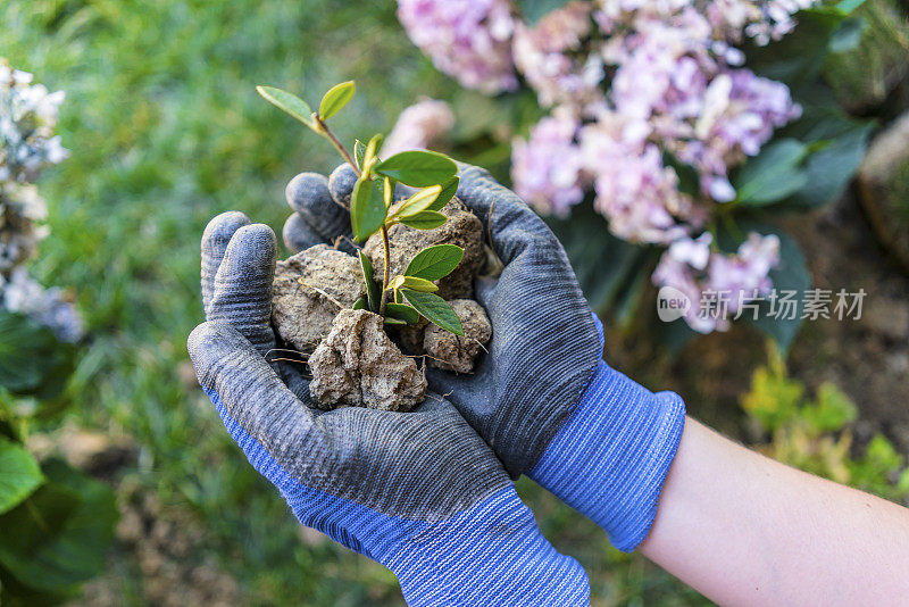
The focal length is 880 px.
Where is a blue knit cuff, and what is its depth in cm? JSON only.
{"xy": [614, 455], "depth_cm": 43.8}
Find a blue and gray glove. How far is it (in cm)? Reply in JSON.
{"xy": [540, 366], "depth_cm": 42.5}
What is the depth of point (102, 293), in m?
0.761
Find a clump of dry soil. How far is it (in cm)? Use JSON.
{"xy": [363, 333], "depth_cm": 40.0}
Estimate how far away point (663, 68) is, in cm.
52.0
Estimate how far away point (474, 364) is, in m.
0.439
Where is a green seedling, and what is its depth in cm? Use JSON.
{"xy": [383, 217], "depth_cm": 33.6}
